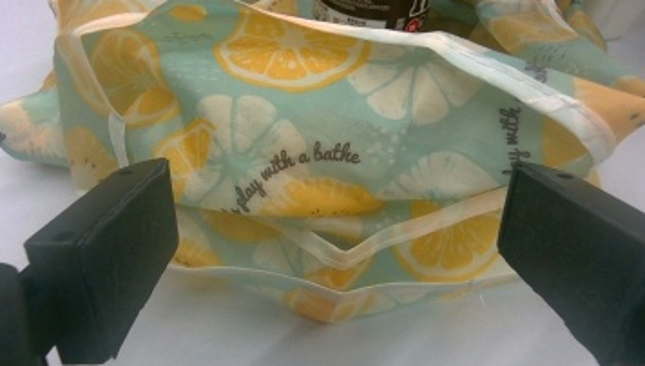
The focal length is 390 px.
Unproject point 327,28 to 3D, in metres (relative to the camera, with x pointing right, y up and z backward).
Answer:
(0.001, 0.049, -0.126)

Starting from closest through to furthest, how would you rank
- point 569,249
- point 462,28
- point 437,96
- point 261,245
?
point 569,249, point 437,96, point 261,245, point 462,28

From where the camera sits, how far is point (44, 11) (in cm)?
28.7

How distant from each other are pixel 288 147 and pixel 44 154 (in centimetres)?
11.4

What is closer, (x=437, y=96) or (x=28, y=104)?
(x=437, y=96)

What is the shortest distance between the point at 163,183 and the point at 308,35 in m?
0.07

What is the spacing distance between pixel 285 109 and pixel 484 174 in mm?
64

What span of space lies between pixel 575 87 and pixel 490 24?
0.346 feet

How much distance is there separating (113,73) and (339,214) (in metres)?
0.09

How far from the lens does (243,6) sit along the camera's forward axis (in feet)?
0.43

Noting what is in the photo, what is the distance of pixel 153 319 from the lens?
5.10 inches

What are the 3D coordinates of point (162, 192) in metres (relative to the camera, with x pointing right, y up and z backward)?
(-0.037, -0.002, -0.090)

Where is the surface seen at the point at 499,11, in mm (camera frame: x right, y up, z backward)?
(88, 86, -201)

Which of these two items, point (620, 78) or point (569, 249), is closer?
point (569, 249)

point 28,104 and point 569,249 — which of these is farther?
point 28,104

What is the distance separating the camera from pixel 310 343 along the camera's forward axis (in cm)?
12.6

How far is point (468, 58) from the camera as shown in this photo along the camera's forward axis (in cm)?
11.2

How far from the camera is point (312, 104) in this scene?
11.7cm

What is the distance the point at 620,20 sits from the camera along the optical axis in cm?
26.5

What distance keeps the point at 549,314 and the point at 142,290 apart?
13.2 centimetres

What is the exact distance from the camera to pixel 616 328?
7.0 centimetres

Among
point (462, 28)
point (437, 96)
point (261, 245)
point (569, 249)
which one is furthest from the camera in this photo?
point (462, 28)

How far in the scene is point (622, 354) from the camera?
7.0 cm
